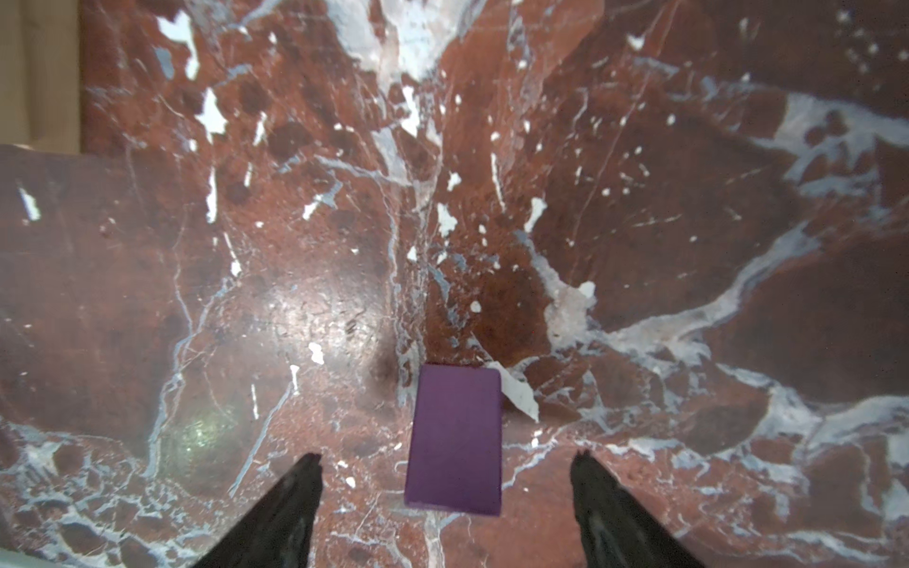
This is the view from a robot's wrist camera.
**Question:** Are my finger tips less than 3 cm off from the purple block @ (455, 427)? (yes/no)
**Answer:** yes

